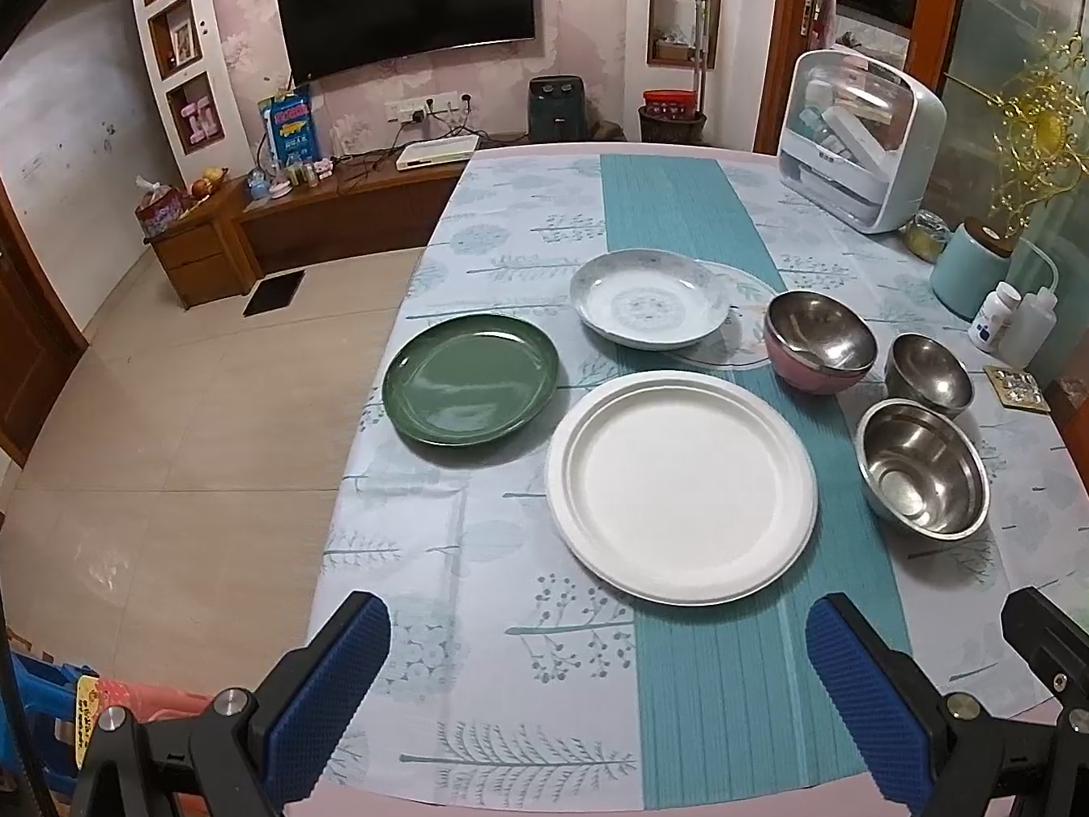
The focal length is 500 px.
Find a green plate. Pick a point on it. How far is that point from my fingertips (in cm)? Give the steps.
Where the fingertips would meet: pixel (592, 586), depth ≈ 13.1 cm
Green plate: pixel (472, 377), depth ≈ 47.8 cm
Ahead = object depth - fingertip depth = 47.8 - 13.1 = 34.7 cm
Right of the fingertips ≈ -12.0 cm
Down from the fingertips ≈ -11.3 cm
Straight-line distance = √(ahead² + right² + down²) = √(34.7² + (-12.0)² + (-11.3)²) = 38.4 cm
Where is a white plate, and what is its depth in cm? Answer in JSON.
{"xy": [678, 482], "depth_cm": 41.3}
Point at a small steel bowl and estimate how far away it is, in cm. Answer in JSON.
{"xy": [823, 347], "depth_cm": 47.0}
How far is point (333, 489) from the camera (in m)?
1.270
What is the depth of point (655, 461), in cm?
42.5
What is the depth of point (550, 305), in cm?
55.0
